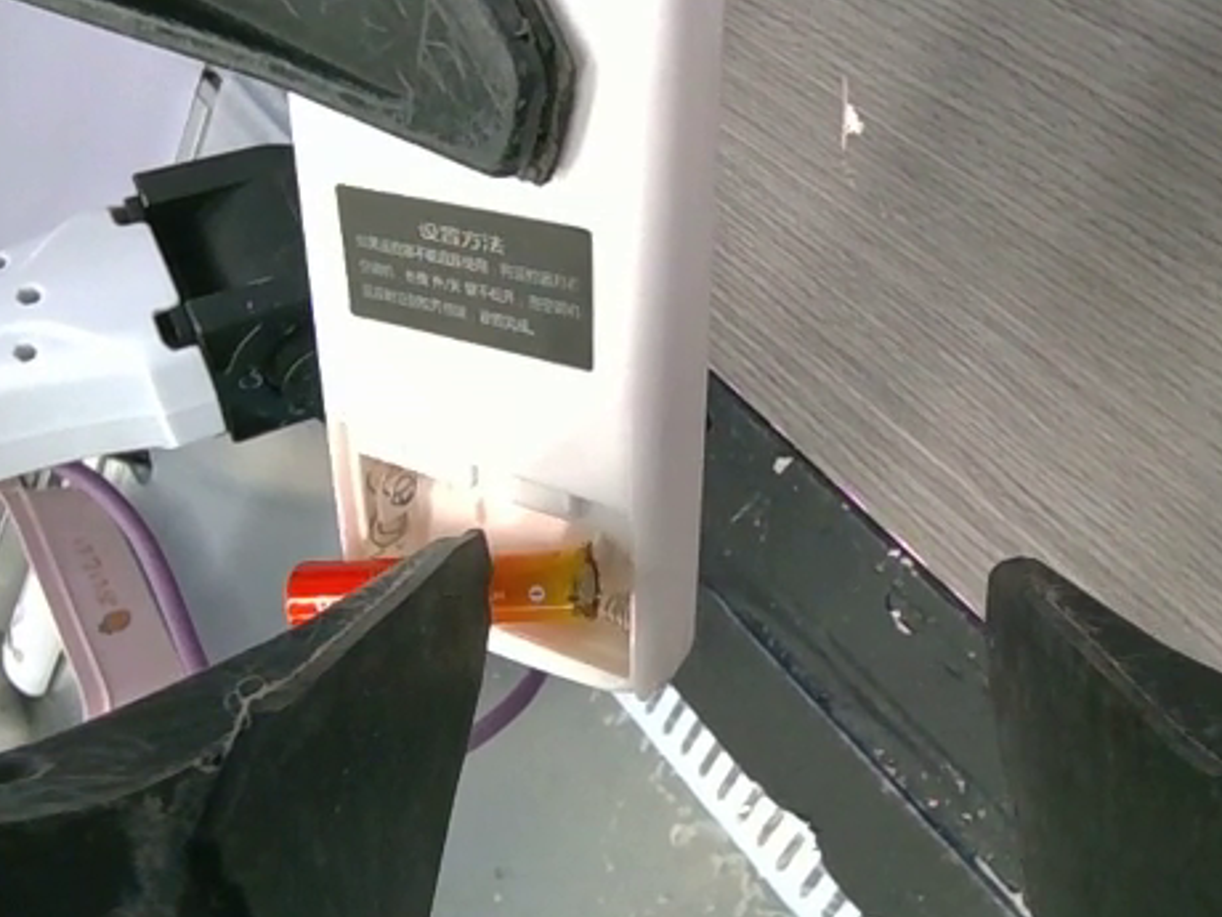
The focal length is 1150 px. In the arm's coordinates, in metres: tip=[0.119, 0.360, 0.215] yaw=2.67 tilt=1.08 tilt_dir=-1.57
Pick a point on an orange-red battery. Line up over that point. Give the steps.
Orange-red battery: pixel (540, 580)
Spot straight below the gripper: (731, 577)
Error right in the image: about -0.020 m
Error up in the image: about -0.001 m
Image right, in the arm's axes = (cos(yaw), sin(yaw)) = (cos(2.67), sin(2.67)) = (-0.891, 0.454)
Image up, in the arm's axes = (-sin(yaw), cos(yaw)) = (-0.454, -0.891)
Move = error right * image right + error up * image up = -0.020 * (-0.891, 0.454) + (-0.001) * (-0.454, -0.891) = (0.018, -0.008) m
Goal = tip + move = (0.119, 0.360) + (0.018, -0.008) = (0.137, 0.352) m
Distance to move = sqrt(0.018^2 + (-0.008)^2) = 0.01970 m
Lined up to begin with (within 0.02 m)? 0.01970 < 0.02, so yes
